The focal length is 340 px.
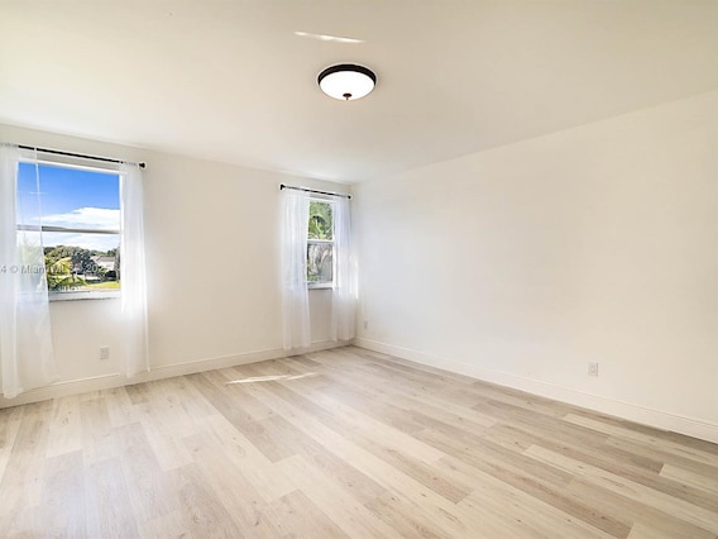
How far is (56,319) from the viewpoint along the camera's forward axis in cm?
310

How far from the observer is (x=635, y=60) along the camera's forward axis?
80.7 inches

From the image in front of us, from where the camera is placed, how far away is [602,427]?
2.63 m

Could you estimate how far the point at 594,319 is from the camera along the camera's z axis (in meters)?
2.96

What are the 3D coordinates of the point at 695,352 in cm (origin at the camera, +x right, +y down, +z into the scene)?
(241, 59, 250)

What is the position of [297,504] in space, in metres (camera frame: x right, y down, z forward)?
(-0.32, 1.20, 1.75)

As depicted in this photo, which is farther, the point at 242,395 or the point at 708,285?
the point at 242,395

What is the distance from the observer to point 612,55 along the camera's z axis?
78.5 inches

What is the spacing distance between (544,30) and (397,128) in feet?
4.60

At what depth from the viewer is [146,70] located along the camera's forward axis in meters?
2.09

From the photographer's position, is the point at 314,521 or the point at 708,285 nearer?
the point at 314,521

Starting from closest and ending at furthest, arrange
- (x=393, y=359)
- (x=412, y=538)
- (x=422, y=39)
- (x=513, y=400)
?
(x=412, y=538) → (x=422, y=39) → (x=513, y=400) → (x=393, y=359)

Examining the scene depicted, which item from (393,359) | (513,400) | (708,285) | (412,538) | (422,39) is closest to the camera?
(412,538)

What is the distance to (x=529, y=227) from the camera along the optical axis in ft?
11.0

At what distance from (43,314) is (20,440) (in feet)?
3.64

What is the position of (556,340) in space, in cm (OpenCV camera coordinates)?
(181, 66, 318)

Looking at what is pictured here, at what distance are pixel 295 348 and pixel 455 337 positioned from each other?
213cm

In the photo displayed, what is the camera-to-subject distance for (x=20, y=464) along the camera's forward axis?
81.1 inches

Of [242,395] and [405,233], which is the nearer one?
[242,395]

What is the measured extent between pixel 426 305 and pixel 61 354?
379cm

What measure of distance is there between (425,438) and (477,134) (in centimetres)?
265

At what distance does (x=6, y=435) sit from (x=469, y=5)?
3.96 m

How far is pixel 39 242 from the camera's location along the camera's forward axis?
296cm
